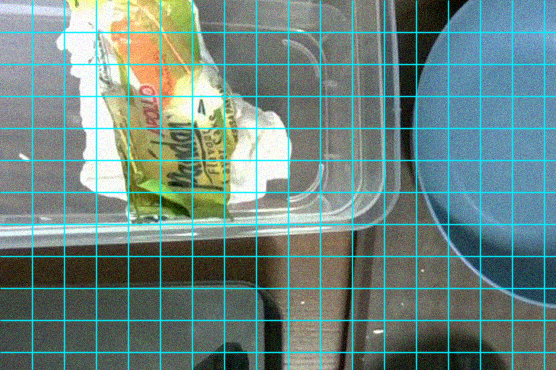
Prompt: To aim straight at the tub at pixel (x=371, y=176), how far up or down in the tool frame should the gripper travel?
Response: 0.008 m up

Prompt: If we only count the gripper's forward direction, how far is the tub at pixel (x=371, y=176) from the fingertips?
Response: 0.100 m

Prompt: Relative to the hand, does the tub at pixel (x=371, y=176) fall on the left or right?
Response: right

